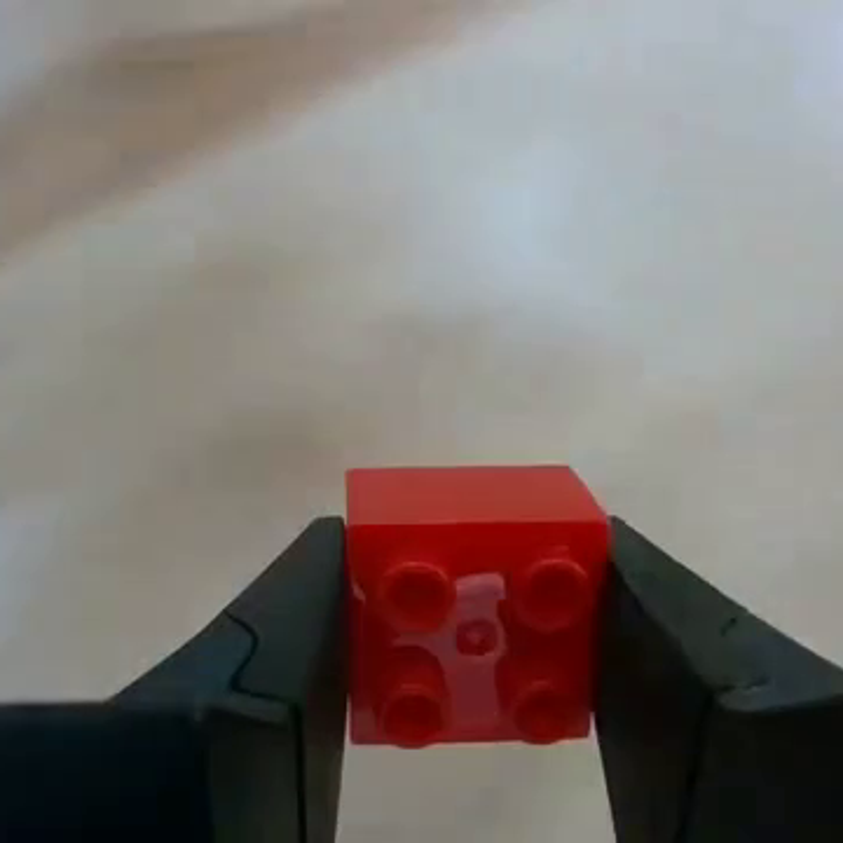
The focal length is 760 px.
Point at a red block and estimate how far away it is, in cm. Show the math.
Location: (478, 542)
Endpoints: (353, 608), (598, 603)
Size in the image = √((598 - 353)² + (608 - 603)²) = 245 px
Physical size ≈ 2.8 cm
Depth = focal length × physical size / size in the image = 760 × 2.8 / 245 = 8.7 cm
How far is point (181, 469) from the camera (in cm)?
14.1
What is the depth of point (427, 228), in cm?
14.2
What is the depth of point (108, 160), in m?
0.127
